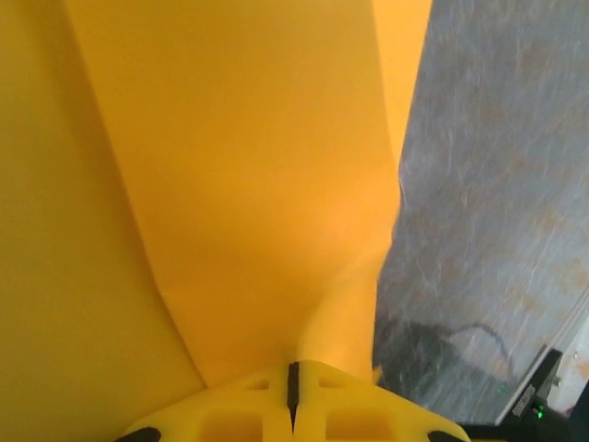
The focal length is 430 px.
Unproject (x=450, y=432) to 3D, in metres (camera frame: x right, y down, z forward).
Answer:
(0.023, 0.031, 0.062)

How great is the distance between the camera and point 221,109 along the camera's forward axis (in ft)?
0.200

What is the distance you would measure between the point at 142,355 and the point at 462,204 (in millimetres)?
111

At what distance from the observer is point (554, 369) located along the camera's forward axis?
16.88 inches

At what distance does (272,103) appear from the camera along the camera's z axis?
68 mm

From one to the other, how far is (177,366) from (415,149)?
0.243 feet

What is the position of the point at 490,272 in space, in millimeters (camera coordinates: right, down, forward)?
(86, 23, 187)

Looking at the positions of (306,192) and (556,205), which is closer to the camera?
(306,192)

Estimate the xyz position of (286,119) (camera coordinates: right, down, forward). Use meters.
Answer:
(-0.001, -0.017, 0.070)

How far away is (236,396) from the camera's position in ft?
0.241

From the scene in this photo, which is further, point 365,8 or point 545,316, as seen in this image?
point 545,316

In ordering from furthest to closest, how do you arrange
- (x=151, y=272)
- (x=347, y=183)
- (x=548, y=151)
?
(x=548, y=151)
(x=347, y=183)
(x=151, y=272)

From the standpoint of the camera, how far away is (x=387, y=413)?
0.223 feet

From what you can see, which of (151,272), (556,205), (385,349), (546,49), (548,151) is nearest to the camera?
(151,272)

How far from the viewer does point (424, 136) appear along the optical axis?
4.23 inches

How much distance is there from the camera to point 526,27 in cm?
13.3

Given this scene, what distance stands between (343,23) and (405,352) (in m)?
0.110

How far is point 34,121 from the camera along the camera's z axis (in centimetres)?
4.5

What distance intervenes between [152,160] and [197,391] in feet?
0.142

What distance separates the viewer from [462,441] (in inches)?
2.36

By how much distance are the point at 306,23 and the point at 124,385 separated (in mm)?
63
